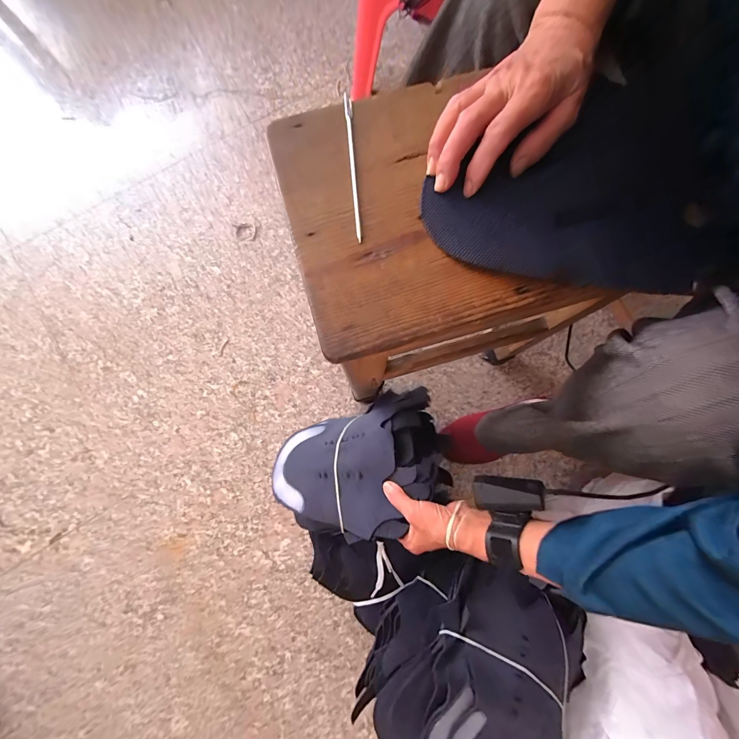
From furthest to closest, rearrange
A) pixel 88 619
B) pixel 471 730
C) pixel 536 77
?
pixel 88 619
pixel 471 730
pixel 536 77

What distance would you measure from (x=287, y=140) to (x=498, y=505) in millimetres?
408

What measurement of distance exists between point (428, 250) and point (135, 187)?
81.6 cm

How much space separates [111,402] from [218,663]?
523 millimetres

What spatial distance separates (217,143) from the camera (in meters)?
0.78

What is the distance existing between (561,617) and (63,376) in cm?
97.4

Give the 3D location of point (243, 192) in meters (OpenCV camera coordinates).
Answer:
(-0.286, -0.401, 0.757)

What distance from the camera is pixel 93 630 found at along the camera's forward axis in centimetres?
59.6

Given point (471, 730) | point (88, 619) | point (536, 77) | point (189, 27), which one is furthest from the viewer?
point (189, 27)

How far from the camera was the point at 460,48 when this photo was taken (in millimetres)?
354

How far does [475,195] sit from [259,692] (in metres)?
0.81

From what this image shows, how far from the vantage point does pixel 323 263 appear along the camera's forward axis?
0.27 m

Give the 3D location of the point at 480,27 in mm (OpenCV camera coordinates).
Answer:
(108, -333, 326)

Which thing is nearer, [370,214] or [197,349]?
[370,214]

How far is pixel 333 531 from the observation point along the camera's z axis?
1.577 feet

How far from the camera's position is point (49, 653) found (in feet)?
1.93

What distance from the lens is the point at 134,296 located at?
715 millimetres

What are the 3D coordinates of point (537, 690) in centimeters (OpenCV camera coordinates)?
(19.6, 37.5, 39.2)

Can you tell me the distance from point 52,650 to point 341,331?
81.5cm

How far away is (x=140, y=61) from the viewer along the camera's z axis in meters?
0.83

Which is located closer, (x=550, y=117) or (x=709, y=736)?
(x=550, y=117)

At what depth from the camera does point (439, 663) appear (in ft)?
1.29
